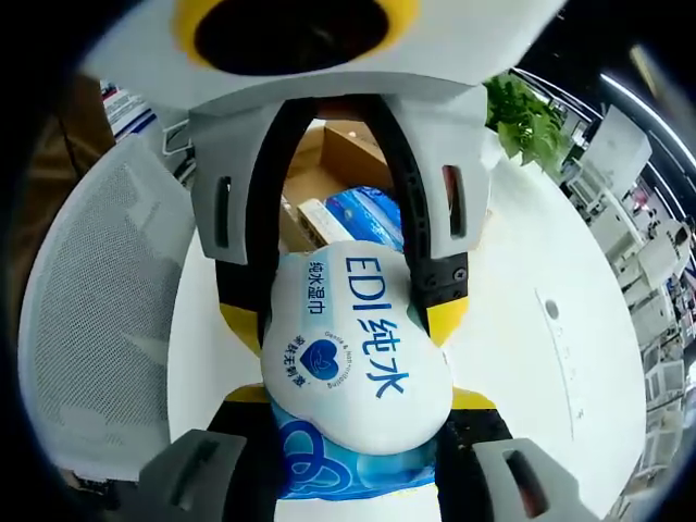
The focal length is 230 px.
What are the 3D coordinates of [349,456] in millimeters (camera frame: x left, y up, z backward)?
(3, -60, -62)

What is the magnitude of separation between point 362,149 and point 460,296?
29.6 centimetres

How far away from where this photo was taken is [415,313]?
0.098 metres

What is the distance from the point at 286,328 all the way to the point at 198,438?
56mm

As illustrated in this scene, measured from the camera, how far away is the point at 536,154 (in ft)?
1.262

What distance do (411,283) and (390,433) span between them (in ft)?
0.224

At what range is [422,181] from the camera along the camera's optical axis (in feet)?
0.204

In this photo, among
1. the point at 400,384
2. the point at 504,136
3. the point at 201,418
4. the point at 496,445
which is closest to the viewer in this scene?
the point at 496,445

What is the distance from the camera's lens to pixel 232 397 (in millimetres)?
75

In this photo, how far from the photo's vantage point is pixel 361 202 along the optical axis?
0.271 m

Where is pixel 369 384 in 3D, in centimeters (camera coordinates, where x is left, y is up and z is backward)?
(-0.3, -3.7, -7.5)

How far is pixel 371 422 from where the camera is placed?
6.6cm

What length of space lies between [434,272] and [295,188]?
1.140 feet

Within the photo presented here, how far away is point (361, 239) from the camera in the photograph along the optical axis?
247 mm

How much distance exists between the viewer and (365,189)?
29.1cm

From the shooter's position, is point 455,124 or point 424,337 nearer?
point 455,124

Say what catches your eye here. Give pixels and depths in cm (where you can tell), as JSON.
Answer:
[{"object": "mesh chair", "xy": [98, 326]}, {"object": "open shoe box", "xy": [348, 163], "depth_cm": 34.4}, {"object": "white table", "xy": [522, 359], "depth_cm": 25.4}]

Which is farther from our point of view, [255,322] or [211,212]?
[255,322]
